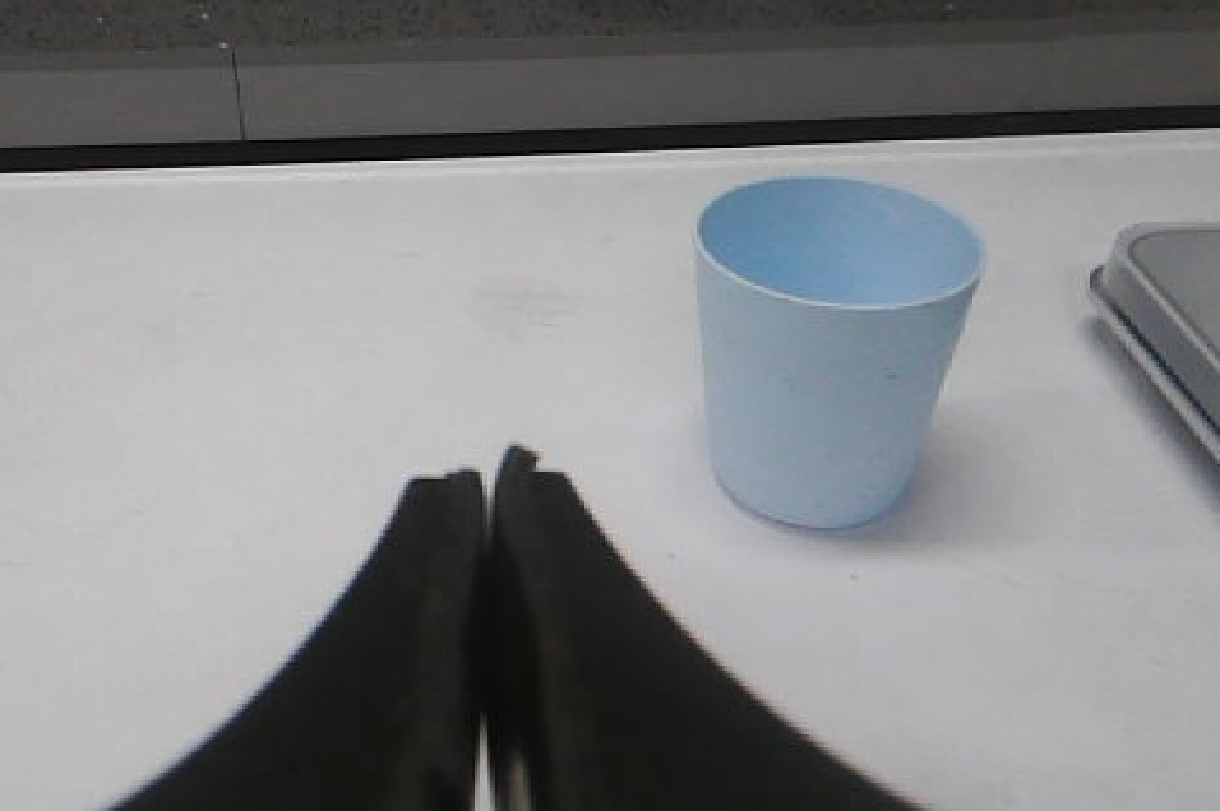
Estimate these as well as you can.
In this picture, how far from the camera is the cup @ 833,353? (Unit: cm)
32.2 centimetres
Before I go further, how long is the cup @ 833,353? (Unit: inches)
4.1 inches
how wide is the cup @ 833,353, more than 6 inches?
no
